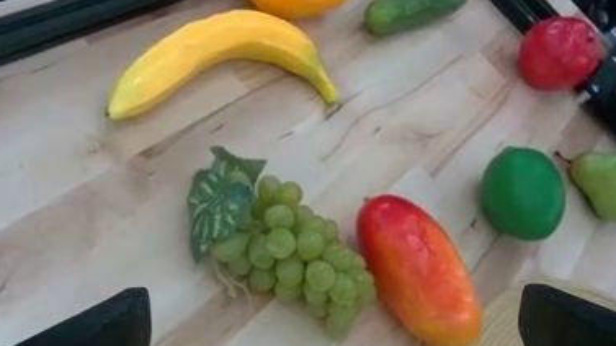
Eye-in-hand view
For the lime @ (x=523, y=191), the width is 7.0cm.
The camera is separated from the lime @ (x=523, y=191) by 44.3cm.
